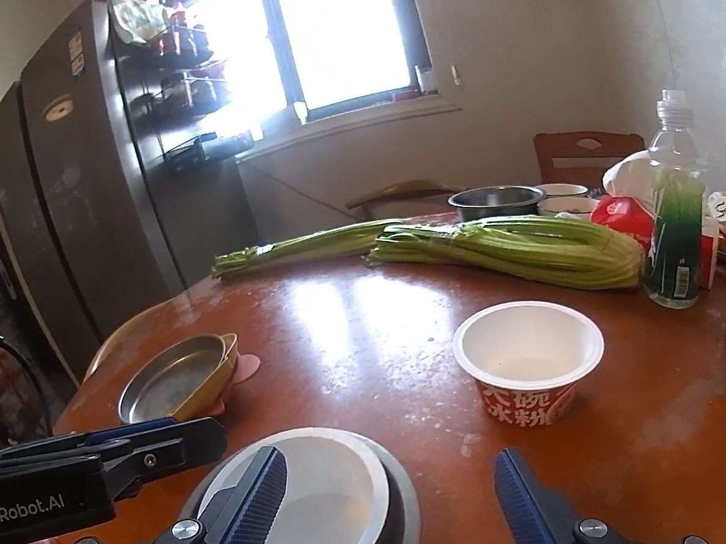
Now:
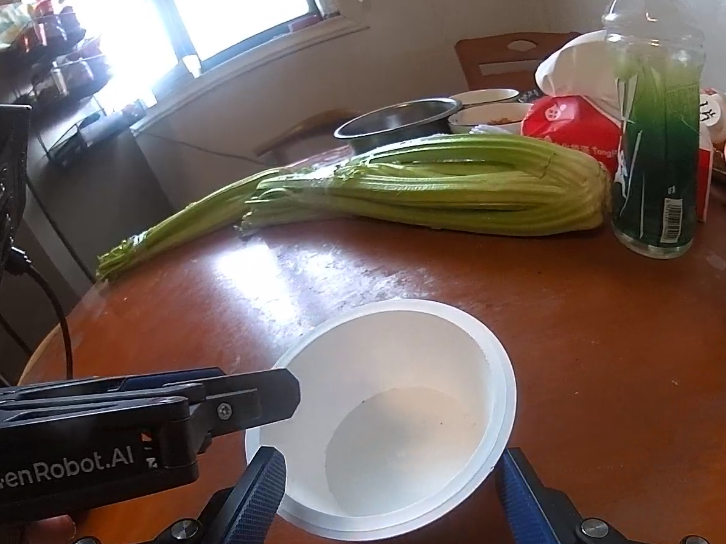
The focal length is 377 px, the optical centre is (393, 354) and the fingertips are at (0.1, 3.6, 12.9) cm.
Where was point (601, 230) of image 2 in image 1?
[637, 289]
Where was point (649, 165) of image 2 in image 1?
[668, 245]
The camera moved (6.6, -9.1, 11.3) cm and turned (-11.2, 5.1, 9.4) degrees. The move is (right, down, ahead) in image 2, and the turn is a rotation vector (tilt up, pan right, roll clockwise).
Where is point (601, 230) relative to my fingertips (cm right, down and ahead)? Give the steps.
Match in image 1: (637, 289)
Lens distortion: too large to triangulate
Depth by eye ≈ 25.4 cm
Right of the camera ≈ 16.5 cm
Down from the camera ≈ -9.8 cm
Offset = (right, down, depth) - fingertips = (16.5, -9.8, 25.4) - (0.1, 3.6, 12.9) = (16.4, -13.4, 12.5) cm
Between the fingers? no
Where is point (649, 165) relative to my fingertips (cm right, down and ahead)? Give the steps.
Match in image 1: (668, 245)
Lens distortion: too large to triangulate
Depth by eye ≈ 17.6 cm
Right of the camera ≈ 16.3 cm
Down from the camera ≈ -12.1 cm
Offset = (right, down, depth) - fingertips = (16.3, -12.1, 17.6) - (0.1, 3.6, 12.9) = (16.2, -15.7, 4.7) cm
Between the fingers? no
